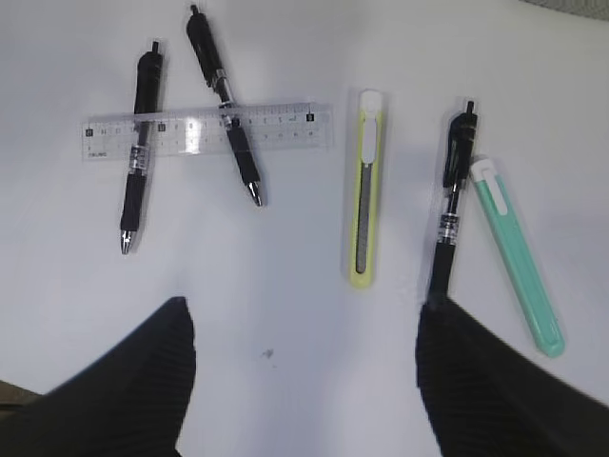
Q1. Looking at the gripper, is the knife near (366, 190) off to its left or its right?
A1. To center on the knife near (366, 190), the arm must translate right.

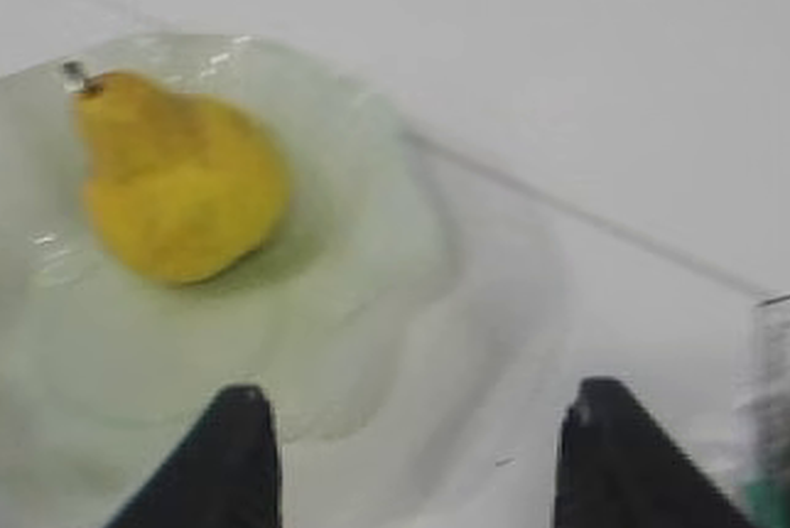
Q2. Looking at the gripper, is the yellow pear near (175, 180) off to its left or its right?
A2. To center on the yellow pear near (175, 180), the arm must translate left.

